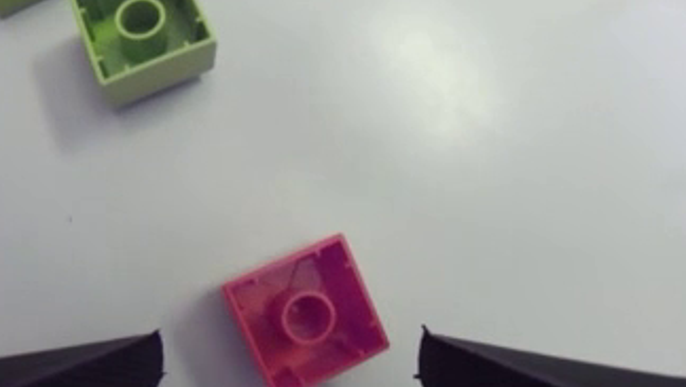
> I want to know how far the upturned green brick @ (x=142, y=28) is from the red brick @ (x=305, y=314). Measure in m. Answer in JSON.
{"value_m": 0.090}
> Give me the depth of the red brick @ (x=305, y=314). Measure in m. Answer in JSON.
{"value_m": 0.117}
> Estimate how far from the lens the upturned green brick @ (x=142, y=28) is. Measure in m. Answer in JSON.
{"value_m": 0.120}
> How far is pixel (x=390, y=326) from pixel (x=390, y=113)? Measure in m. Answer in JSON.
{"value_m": 0.066}
